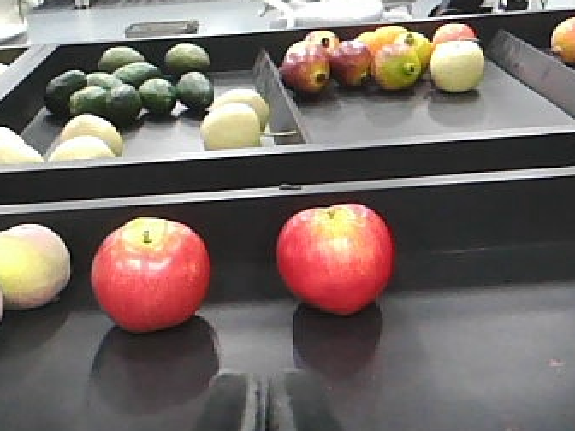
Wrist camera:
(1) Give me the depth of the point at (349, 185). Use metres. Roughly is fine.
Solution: The point at (349, 185) has a depth from the camera of 0.80 metres.
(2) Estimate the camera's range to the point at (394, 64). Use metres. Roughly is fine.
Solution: Measured from the camera, the point at (394, 64) is 1.33 metres away.
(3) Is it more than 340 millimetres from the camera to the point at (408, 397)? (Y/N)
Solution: Y
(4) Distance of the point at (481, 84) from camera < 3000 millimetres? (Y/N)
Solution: Y
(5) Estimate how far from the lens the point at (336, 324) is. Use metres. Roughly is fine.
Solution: The point at (336, 324) is at a depth of 0.70 metres.
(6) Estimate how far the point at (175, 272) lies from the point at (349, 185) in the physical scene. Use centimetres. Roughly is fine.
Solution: Measured point to point, the point at (349, 185) and the point at (175, 272) are 21 centimetres apart.
